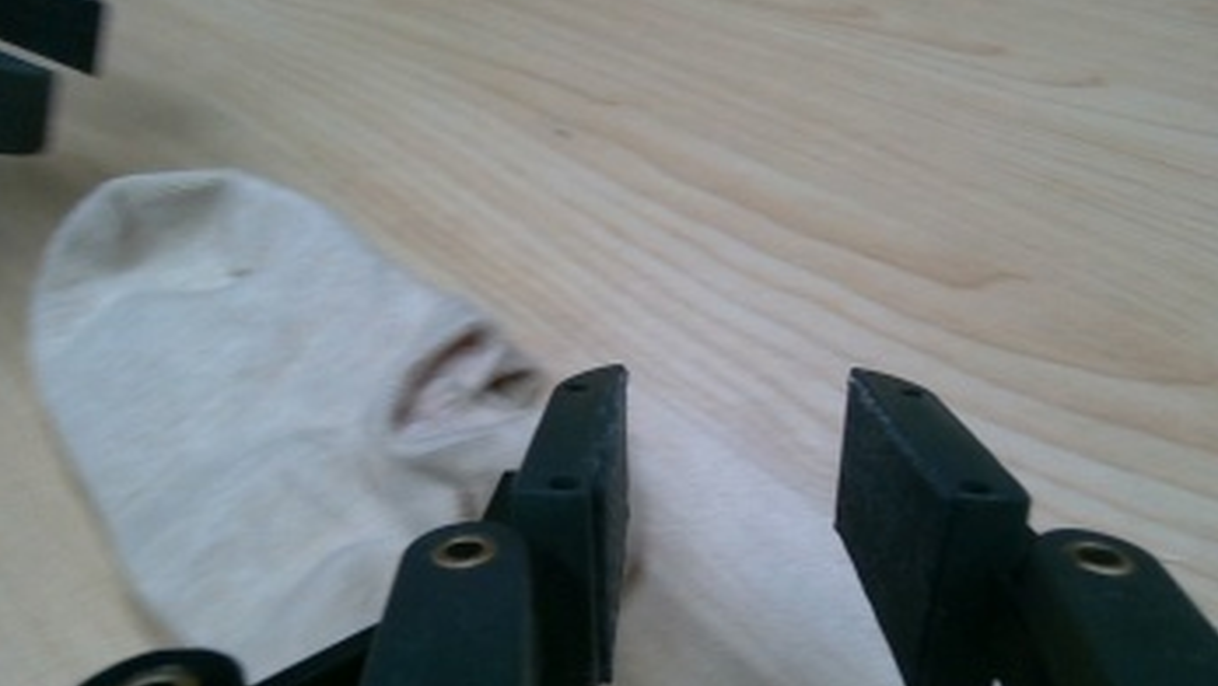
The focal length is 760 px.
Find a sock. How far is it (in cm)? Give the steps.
Position in the image: (292, 397)
Opposite edges: (109, 531), (381, 259)
Size in pixels = √((381 − 109)² + (531 − 259)²) = 385 px
Actual size ≈ 8.0 cm
Depth = focal length × actual size ÷ size in pixels = 760 × 8.0 ÷ 385 = 15.8 cm
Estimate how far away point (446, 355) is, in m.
0.159
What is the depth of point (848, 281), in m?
0.189
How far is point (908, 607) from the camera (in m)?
0.081
